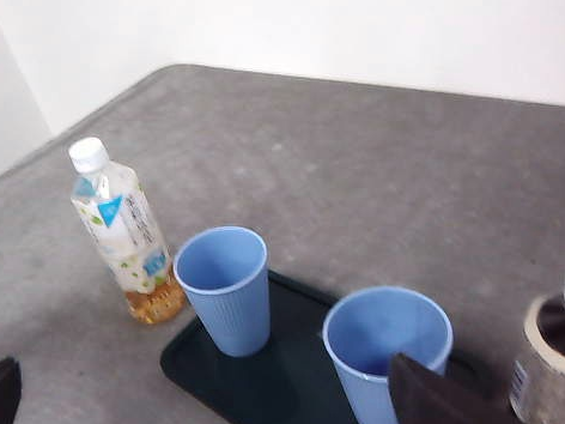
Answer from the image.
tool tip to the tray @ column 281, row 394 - 375 mm.
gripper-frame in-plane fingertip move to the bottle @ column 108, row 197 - Left: 86 mm, then down: 63 mm.
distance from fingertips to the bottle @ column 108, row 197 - 376 mm.
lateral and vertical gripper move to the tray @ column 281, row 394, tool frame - Right: 68 mm, then down: 225 mm.
